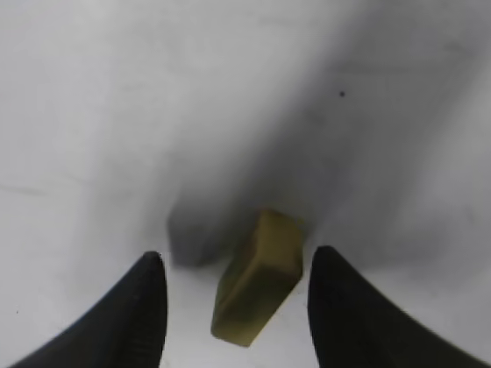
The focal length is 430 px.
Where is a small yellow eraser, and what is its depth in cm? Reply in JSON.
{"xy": [265, 269], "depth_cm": 10.7}
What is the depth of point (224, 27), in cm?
9.4
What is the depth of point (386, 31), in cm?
9.2
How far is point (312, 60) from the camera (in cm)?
9.6
